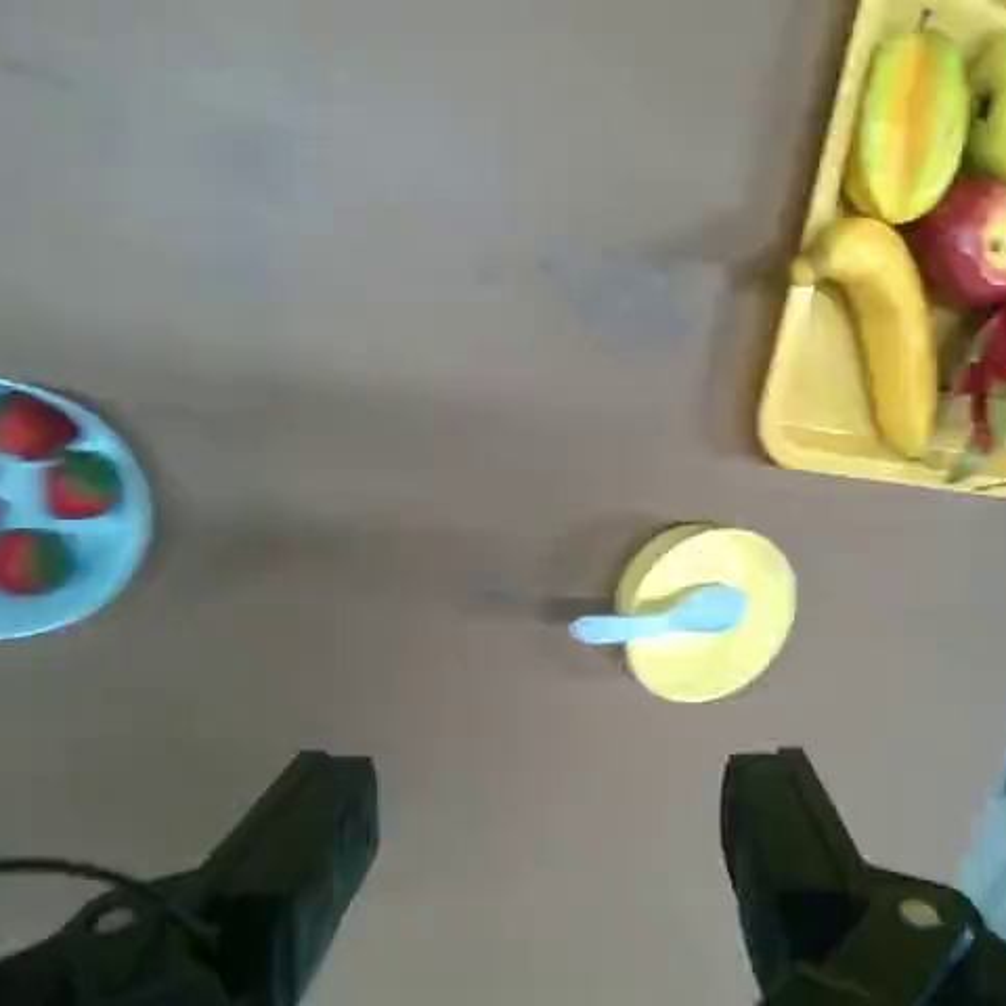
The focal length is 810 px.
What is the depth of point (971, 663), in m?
0.691
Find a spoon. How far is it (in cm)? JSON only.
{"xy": [715, 606], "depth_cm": 51.7}
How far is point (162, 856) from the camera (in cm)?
46.9
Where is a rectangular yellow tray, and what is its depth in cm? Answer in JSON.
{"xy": [818, 428], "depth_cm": 55.3}
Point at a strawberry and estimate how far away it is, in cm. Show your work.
Pixel: (26, 428)
Edge pixels: (25, 457), (40, 400)
Size in pixels = sqrt((40 - 25)**2 + (457 - 400)**2) = 59 px
Actual size ~ 2.6 cm
Distance from the camera = focal length * actual size / size in pixels = 810 * 2.6 / 59 = 35.7 cm
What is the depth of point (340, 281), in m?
0.416
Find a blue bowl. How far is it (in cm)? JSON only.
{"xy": [110, 543], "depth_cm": 39.0}
